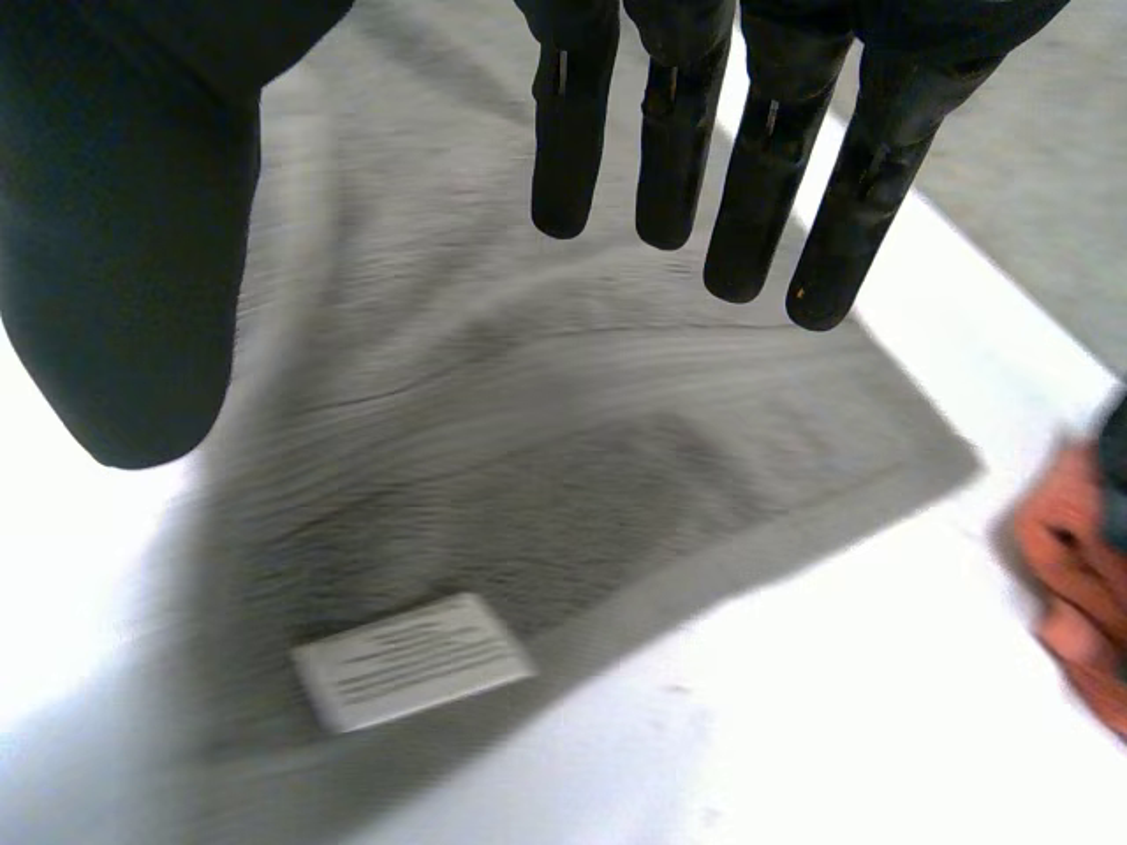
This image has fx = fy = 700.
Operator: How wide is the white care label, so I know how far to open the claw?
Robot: 2.4 cm
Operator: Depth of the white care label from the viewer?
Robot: 17.4 cm
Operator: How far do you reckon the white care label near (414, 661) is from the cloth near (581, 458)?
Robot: 9.1 cm
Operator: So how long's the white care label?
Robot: 5.3 cm
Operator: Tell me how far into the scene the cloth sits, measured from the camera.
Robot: 23.9 cm
